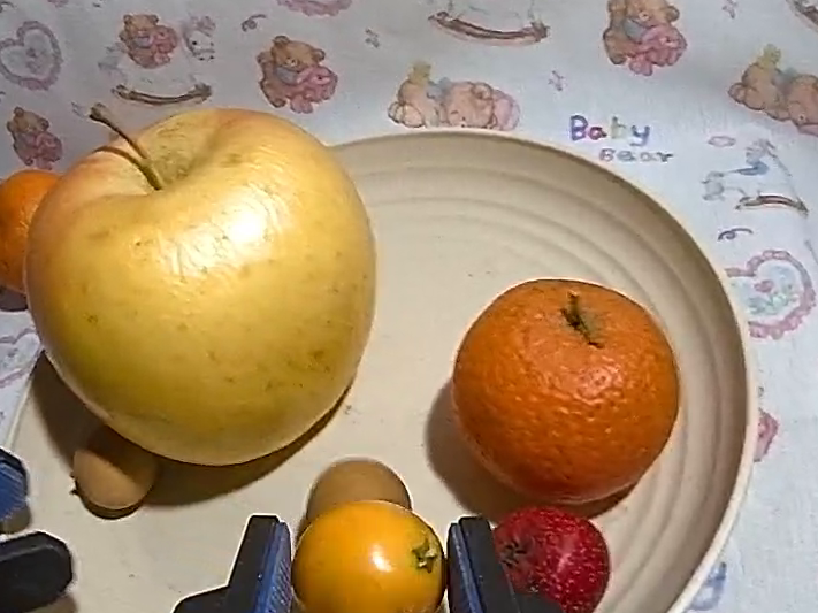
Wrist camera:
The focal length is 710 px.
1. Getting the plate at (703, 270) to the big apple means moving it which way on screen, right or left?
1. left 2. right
1
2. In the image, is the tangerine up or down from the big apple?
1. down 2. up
1
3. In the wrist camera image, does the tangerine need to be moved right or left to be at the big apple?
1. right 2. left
2
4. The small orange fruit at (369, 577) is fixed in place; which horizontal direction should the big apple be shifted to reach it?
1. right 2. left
1
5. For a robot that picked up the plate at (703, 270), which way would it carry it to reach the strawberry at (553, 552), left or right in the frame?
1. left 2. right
1
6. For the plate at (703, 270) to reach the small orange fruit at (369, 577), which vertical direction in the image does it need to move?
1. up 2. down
2
